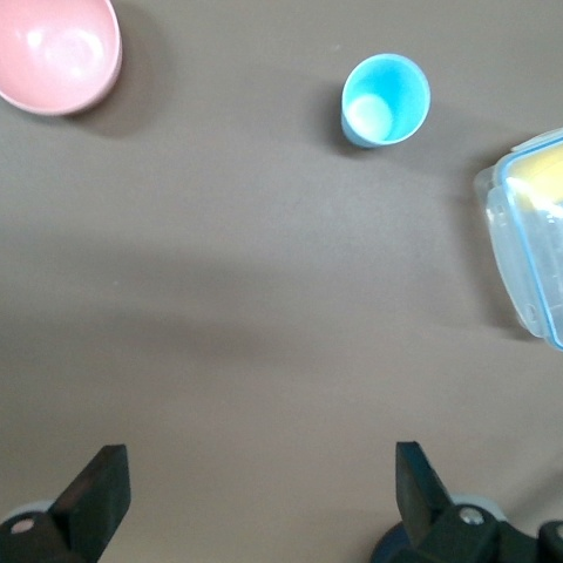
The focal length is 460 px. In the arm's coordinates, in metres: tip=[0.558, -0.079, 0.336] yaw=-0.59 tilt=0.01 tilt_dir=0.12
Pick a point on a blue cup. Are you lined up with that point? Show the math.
Blue cup: at (386, 90)
Going straight down, the gripper lands at: (278, 305)
Offset right in the image ≈ 0.111 m
Offset up in the image ≈ 0.219 m
Image right, in the arm's axes = (cos(yaw), sin(yaw)) = (cos(-0.59), sin(-0.59)) = (0.831, -0.556)
Image up, in the arm's axes = (-sin(yaw), cos(yaw)) = (0.556, 0.831)
Move = offset right × image right + offset up × image up = 0.111 × (0.831, -0.556) + 0.219 × (0.556, 0.831) = (0.214, 0.120) m
Target = tip + move = (0.558, -0.079) + (0.214, 0.120) = (0.772, 0.041) m
Length of the move = √(0.214² + 0.120²) = 0.245 m
Lined up (within 0.02 m)? 0.245 ≥ 0.02, so no
